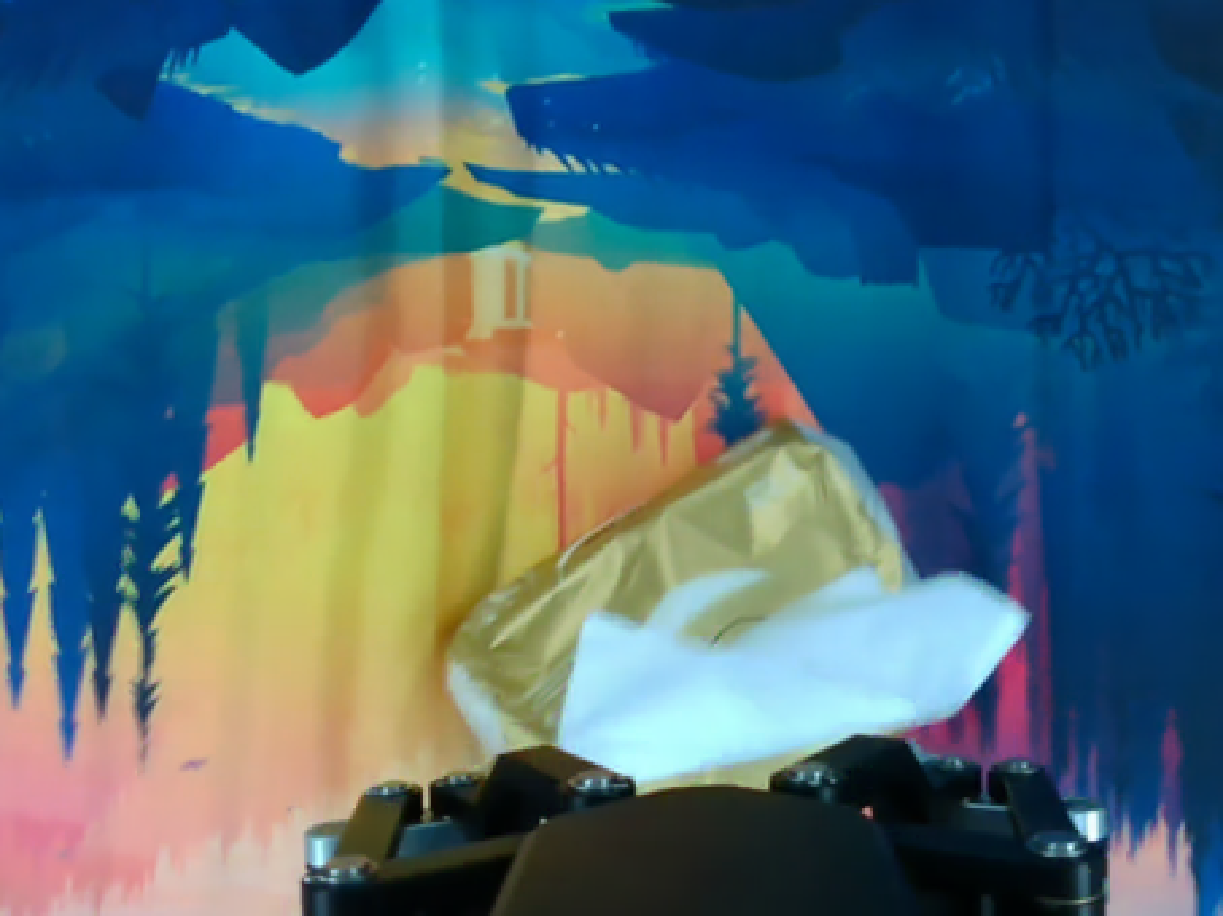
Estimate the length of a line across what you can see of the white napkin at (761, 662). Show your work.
Actual size ≈ 12.2 cm
Opposite edges: (566, 704), (1020, 608)
Apparent size = √((1020 − 566)² + (704 − 608)²) = 464 px
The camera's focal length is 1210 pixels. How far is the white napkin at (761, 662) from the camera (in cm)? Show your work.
Depth = focal length × actual size ÷ apparent size = 1210 × 12.2 ÷ 464 = 31.8 cm
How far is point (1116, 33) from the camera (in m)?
0.41
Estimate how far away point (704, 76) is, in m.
0.40
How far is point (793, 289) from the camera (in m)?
0.40
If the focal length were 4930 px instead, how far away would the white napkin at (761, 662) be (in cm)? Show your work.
Depth = focal length × actual size ÷ apparent size = 4930 × 12.2 ÷ 464 = 129.6 cm
